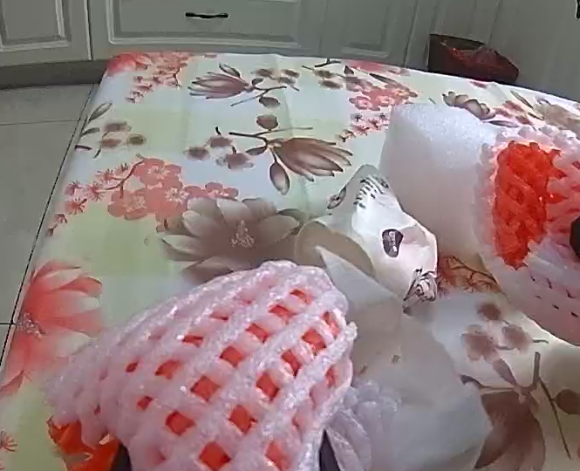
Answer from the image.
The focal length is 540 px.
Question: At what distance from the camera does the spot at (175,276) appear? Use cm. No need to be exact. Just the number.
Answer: 26

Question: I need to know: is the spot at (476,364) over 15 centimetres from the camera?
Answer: yes

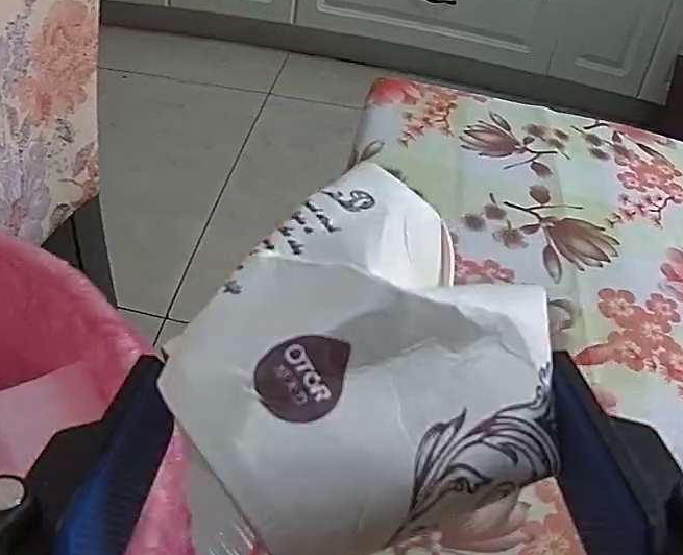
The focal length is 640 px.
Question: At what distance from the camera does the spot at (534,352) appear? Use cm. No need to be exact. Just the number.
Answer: 10

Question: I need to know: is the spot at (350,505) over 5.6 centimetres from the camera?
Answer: yes

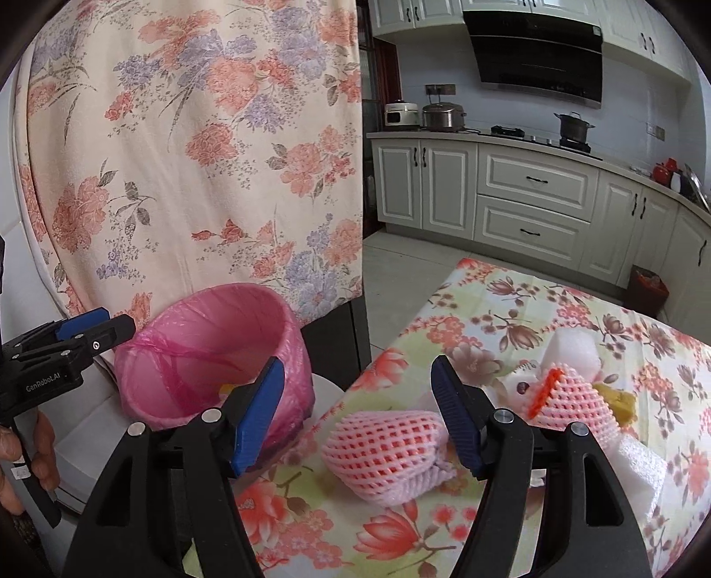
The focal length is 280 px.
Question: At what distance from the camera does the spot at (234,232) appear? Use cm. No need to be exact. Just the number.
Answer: 43

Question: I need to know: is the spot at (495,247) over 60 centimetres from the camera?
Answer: yes

